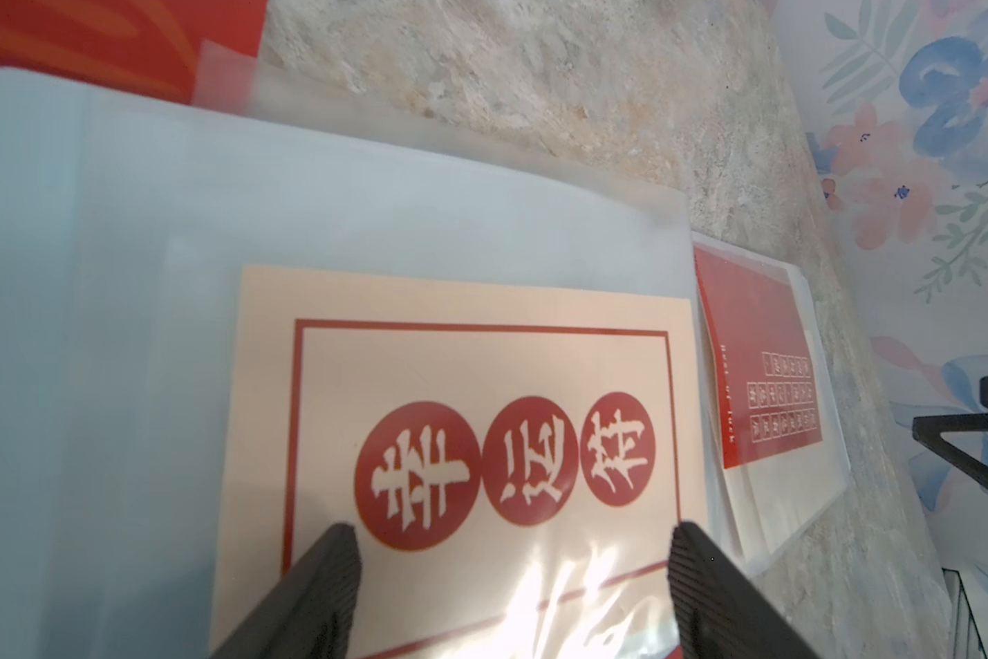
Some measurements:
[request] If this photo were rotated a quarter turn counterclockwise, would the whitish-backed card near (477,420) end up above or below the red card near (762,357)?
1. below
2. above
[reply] 1. below
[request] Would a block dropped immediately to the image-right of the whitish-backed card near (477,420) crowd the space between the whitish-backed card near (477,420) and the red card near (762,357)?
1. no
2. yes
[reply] 2. yes
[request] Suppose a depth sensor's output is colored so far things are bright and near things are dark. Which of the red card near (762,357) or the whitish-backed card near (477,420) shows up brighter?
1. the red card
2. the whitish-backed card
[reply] 1. the red card
